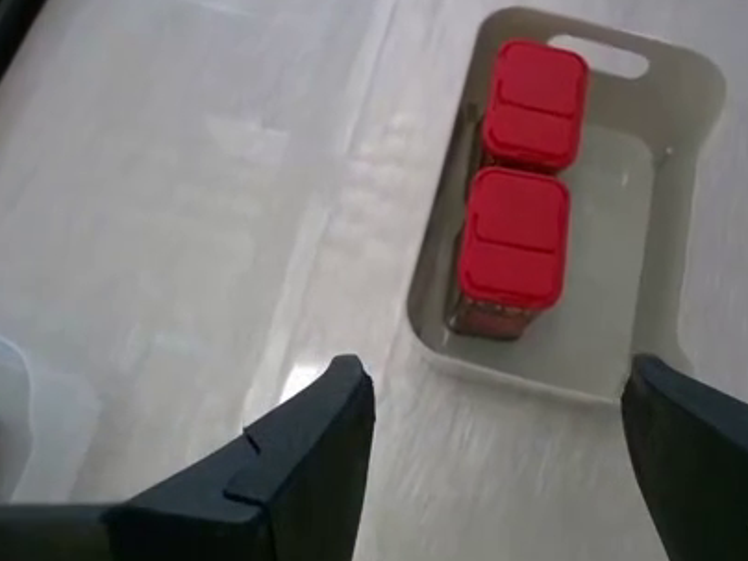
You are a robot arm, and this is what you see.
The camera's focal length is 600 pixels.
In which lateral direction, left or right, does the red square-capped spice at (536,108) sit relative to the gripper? right
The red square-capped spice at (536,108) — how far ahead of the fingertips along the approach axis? 209 millimeters
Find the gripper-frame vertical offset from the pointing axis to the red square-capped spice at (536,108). up: 36 millimeters
